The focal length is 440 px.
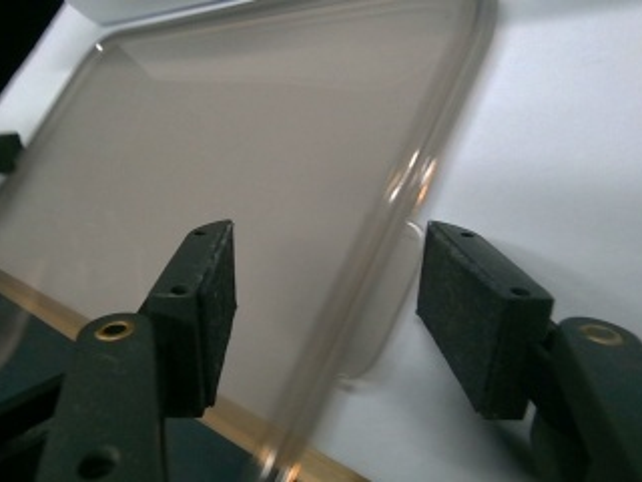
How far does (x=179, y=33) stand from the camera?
0.266 metres

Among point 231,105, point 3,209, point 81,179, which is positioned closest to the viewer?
point 231,105

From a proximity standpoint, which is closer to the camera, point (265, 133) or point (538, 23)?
point (538, 23)

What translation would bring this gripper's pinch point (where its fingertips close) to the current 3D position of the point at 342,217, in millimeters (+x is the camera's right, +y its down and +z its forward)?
(5, -14, 29)

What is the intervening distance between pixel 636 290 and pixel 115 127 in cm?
26.6

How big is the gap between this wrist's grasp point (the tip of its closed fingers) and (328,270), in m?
0.024

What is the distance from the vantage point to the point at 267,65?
200 millimetres

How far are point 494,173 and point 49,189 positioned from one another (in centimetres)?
27.1

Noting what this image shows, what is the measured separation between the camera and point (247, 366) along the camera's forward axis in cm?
13.6

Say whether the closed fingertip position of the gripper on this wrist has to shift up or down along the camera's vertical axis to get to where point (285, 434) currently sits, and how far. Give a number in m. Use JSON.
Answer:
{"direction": "down", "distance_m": 0.047}

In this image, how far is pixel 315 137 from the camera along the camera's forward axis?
0.537 ft

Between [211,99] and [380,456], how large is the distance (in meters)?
0.177

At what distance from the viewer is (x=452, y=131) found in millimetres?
132

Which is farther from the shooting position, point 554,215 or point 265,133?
point 265,133

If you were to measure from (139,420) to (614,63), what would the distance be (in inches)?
5.22

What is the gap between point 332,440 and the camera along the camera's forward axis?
11.2 centimetres

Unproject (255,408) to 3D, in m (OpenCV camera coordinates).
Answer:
(-0.020, 0.050, 0.128)

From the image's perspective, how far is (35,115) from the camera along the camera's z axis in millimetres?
354

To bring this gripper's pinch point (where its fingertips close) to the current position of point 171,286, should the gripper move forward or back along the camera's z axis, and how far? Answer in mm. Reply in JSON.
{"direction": "back", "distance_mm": 40}

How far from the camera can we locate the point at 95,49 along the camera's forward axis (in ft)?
1.121

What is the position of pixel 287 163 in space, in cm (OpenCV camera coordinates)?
(-1.3, -2.9, 16.6)

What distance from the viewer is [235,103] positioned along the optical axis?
20.0 cm

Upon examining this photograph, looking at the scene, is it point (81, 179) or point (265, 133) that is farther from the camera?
point (81, 179)

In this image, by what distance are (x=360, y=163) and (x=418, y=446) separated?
0.285ft

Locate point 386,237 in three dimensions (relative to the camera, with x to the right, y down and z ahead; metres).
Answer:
(0.018, -0.001, 0.124)

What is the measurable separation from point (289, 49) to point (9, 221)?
0.232 m

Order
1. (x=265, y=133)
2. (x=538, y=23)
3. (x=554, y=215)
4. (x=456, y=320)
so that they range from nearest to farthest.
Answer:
(x=456, y=320) < (x=554, y=215) < (x=538, y=23) < (x=265, y=133)
